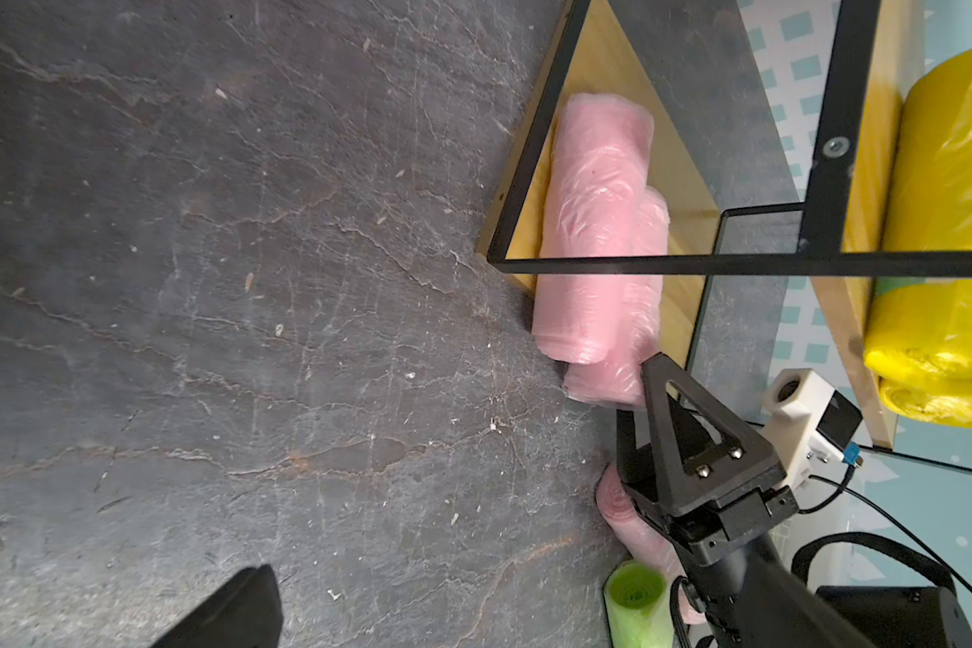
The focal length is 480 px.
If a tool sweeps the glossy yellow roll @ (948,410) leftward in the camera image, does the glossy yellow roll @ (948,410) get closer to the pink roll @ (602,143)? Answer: Yes.
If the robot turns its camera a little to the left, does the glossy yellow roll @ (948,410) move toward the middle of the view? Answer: No.
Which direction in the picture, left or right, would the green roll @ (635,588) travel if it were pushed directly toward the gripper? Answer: Left.
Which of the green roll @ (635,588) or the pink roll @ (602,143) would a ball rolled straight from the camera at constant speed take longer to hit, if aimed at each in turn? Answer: The green roll.
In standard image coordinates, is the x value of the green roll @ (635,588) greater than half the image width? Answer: Yes.
